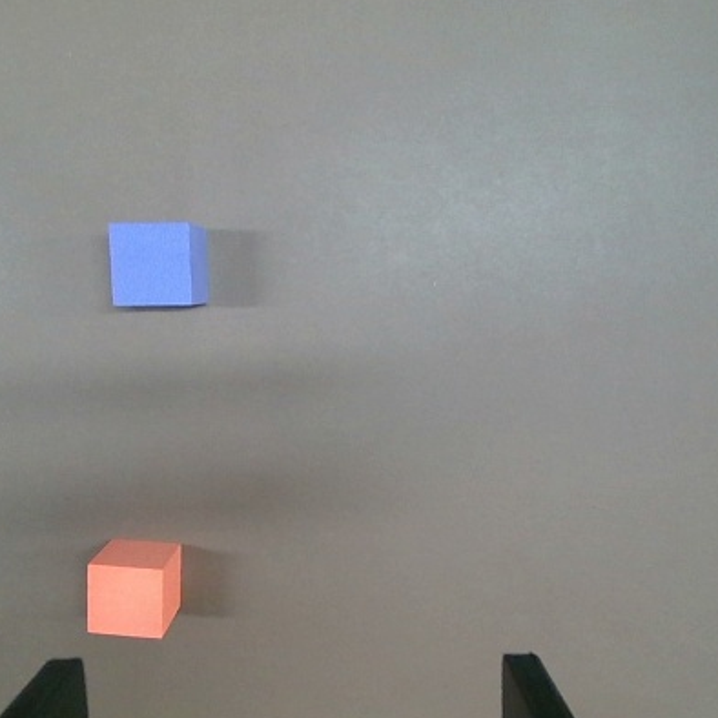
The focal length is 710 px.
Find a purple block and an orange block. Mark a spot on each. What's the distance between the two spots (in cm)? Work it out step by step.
Purple block: pixel (155, 266), depth ~ 51.6 cm
Orange block: pixel (132, 587), depth ~ 56.5 cm
Gap across the image ~ 25.0 cm
Depth gap = 56.5 - 51.6 = 4.9 cm
Distance = sqrt(gap across the image**2 + depth gap**2) = sqrt(25.0**2 + 4.9**2) = 25.5 cm
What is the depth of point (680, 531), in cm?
60.6
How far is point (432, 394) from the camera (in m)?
0.59
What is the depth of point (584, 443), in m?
0.59
